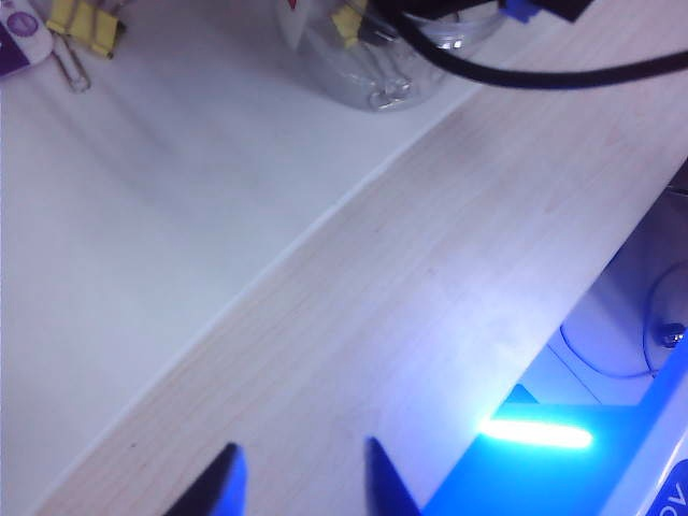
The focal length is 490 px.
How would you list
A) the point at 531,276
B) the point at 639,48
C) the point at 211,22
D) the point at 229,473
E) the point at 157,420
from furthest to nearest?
the point at 639,48, the point at 531,276, the point at 157,420, the point at 211,22, the point at 229,473

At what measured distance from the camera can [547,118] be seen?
0.35m

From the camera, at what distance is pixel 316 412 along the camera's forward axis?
10.53 inches

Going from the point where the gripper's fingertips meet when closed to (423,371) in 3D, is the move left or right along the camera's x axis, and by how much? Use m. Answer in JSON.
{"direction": "right", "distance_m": 0.051}

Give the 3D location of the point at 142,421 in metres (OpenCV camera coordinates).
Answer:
(-0.104, 0.081, 0.243)

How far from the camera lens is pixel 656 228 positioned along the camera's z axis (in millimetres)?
1326

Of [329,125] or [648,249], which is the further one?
[648,249]

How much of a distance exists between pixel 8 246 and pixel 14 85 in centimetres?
6.5

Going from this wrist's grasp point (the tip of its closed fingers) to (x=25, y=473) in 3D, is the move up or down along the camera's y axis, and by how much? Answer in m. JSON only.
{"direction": "down", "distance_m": 0.040}

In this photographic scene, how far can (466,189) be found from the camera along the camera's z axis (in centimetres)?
31.7

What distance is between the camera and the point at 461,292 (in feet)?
1.00

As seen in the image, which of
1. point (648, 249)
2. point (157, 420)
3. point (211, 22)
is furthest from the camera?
point (648, 249)

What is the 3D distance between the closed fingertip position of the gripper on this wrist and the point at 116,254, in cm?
13.8

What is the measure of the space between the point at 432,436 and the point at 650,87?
0.32 metres

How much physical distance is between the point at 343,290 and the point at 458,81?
0.13 metres

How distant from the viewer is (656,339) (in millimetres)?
1274

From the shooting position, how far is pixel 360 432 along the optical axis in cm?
27.3

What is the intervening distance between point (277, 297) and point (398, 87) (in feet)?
0.42

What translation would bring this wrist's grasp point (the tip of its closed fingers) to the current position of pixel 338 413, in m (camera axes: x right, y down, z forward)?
(0.001, 0.048, 0.176)

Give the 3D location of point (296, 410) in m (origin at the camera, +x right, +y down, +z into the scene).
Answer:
(-0.031, 0.082, 0.265)

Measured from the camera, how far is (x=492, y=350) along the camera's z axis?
0.31 m

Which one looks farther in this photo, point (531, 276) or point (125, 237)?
point (531, 276)

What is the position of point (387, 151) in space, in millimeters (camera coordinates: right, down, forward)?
(17, -53, 237)

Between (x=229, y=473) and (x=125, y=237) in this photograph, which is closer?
(x=229, y=473)

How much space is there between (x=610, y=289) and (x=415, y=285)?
1.14 metres

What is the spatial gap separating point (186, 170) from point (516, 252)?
0.21m

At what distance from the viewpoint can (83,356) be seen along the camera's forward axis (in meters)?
0.19
